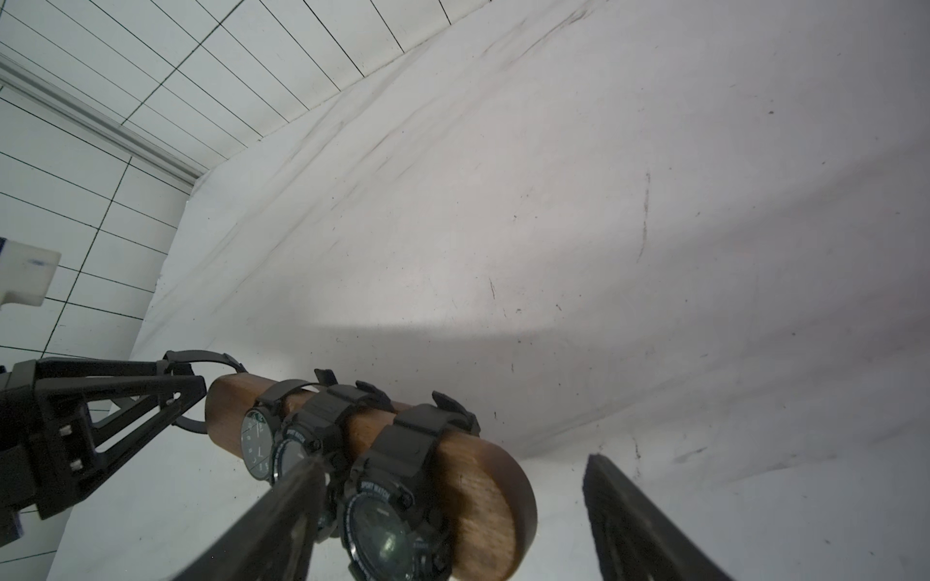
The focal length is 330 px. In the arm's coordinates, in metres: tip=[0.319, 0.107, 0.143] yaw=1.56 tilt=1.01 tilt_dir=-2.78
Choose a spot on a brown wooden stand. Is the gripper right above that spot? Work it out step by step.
Brown wooden stand: at (482, 485)
Where the gripper would land: (510, 471)
Gap right in the picture ≈ -0.010 m
Gap up in the picture ≈ -0.004 m
Picture right, in the arm's axes = (cos(yaw), sin(yaw)) = (cos(1.56), sin(1.56)) = (0.011, 1.000)
Picture up, in the arm's axes = (-sin(yaw), cos(yaw)) = (-1.000, 0.011)
Move = gap right · picture right + gap up · picture up = -0.010 · (0.011, 1.000) + (-0.004) · (-1.000, 0.011) = (0.004, -0.010) m
Goal = tip + move = (0.319, 0.107) + (0.004, -0.010) = (0.323, 0.097) m
Length of the move = √(0.004² + (-0.010)²) = 0.011 m
Lined up (within 0.02 m)? 0.011 < 0.02, so yes
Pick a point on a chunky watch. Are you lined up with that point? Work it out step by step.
Chunky watch: at (311, 432)
Where the gripper would land: (510, 471)
Gap right in the picture ≈ -0.097 m
Gap up in the picture ≈ 0.015 m
Picture right, in the arm's axes = (cos(yaw), sin(yaw)) = (cos(1.56), sin(1.56)) = (0.011, 1.000)
Picture up, in the arm's axes = (-sin(yaw), cos(yaw)) = (-1.000, 0.011)
Move = gap right · picture right + gap up · picture up = -0.097 · (0.011, 1.000) + 0.015 · (-1.000, 0.011) = (-0.016, -0.097) m
Goal = tip + move = (0.319, 0.107) + (-0.016, -0.097) = (0.303, 0.010) m
Length of the move = √((-0.016)² + (-0.097)²) = 0.098 m
Lined up (within 0.02 m)? 0.098 ≥ 0.02, so no
